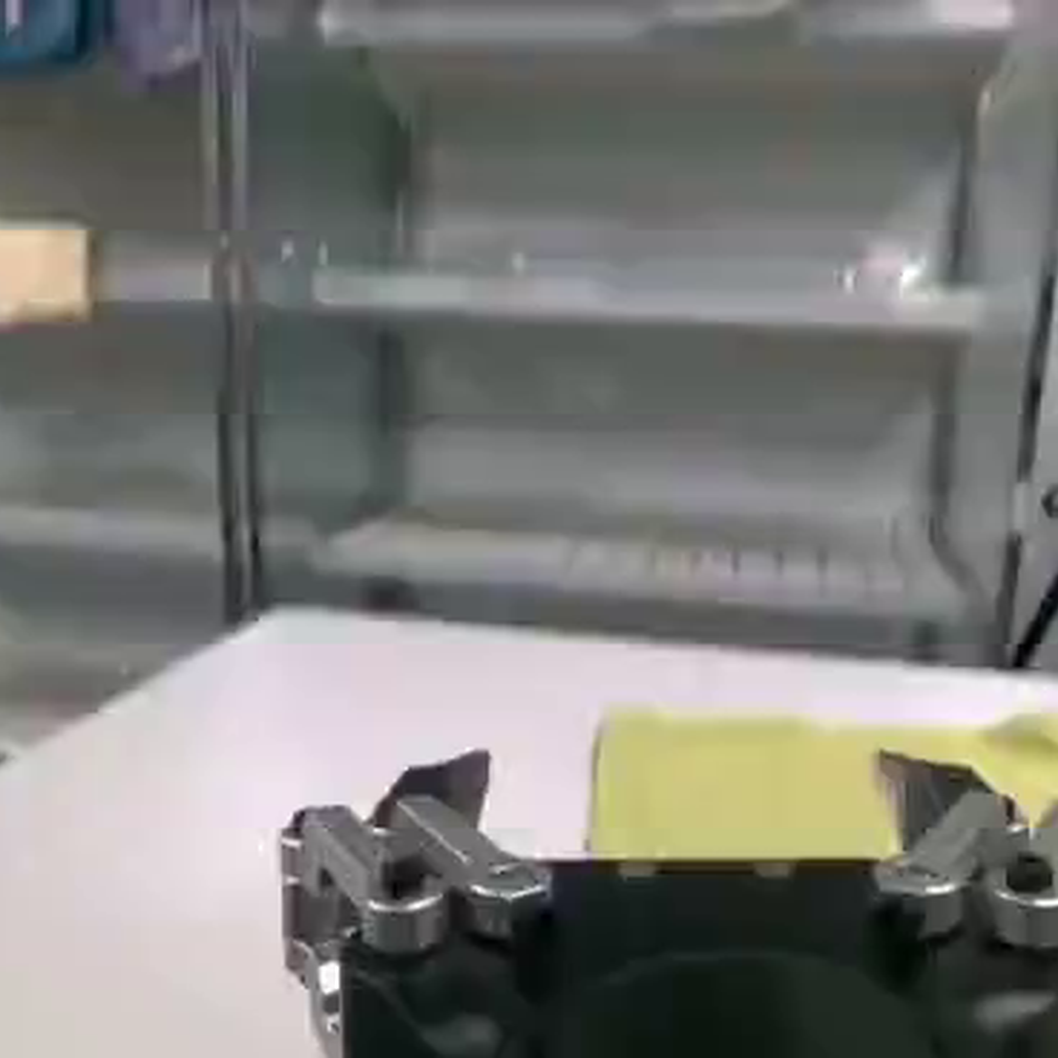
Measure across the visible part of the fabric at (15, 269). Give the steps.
Real size ≈ 13.5 cm
Edge pixels: (15, 225), (15, 323)
Size in pixels = 323 - 225 = 98 px
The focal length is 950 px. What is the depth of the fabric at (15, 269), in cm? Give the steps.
Depth = focal length × real size / size in pixels = 950 × 13.5 / 98 = 130.9 cm
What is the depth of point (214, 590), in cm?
172.1
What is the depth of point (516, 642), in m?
0.797
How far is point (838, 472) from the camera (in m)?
1.584
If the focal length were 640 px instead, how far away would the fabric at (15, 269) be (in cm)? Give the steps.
Depth = focal length × real size / size in pixels = 640 × 13.5 / 98 = 88.2 cm
